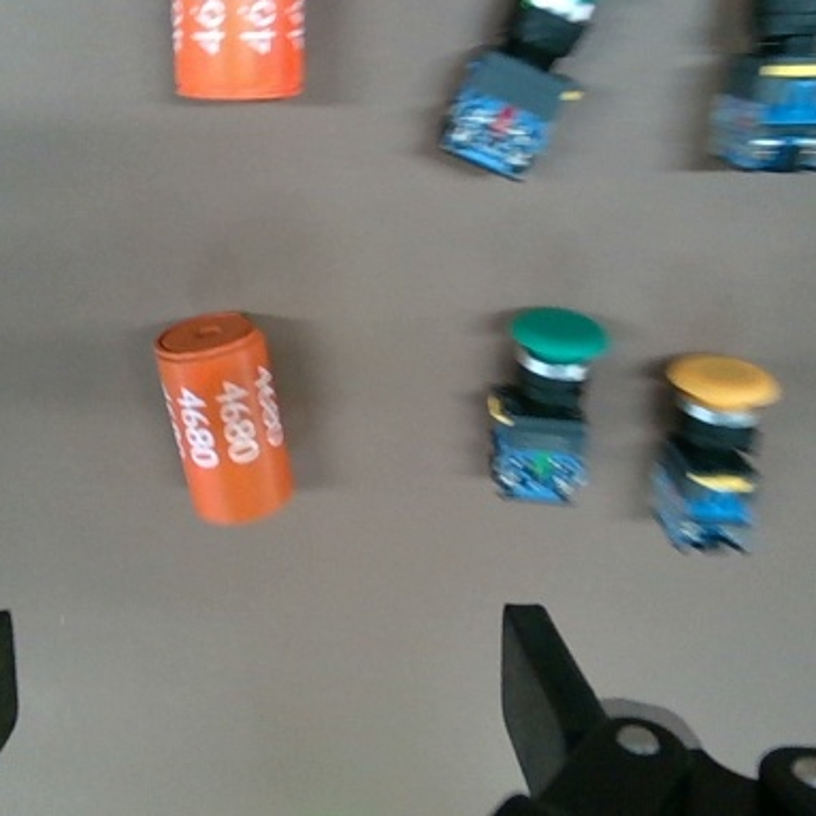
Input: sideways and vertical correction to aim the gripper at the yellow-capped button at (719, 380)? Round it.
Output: right: 17 cm; up: 2 cm
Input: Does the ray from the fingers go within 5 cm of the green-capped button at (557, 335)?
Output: no
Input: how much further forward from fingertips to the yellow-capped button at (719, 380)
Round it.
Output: around 17 cm
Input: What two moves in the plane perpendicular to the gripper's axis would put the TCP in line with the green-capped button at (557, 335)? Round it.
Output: right: 11 cm; up: 4 cm
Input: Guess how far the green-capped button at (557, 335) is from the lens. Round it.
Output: around 33 cm
